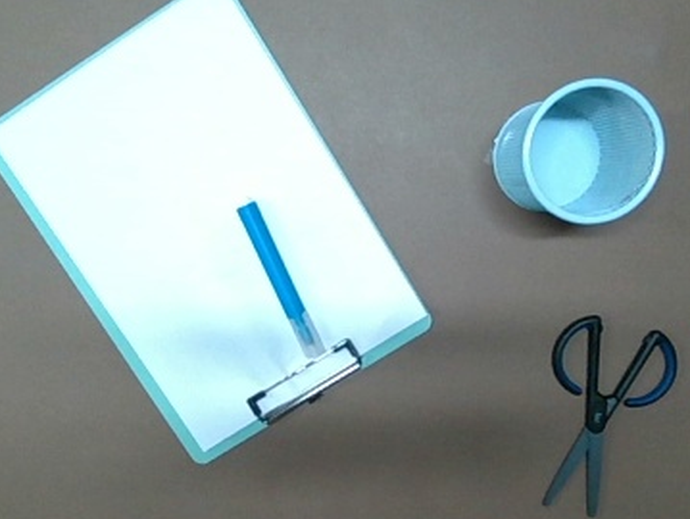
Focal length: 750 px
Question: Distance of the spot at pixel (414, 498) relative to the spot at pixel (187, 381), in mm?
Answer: 206 mm.

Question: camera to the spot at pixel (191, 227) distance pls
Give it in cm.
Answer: 57.3 cm.

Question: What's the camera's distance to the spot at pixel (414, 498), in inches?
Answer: 23.3 in.

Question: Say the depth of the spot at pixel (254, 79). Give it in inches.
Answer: 22.4 in.

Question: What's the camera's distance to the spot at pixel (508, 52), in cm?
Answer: 57.1 cm.

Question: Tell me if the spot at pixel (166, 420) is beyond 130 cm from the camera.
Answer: No.

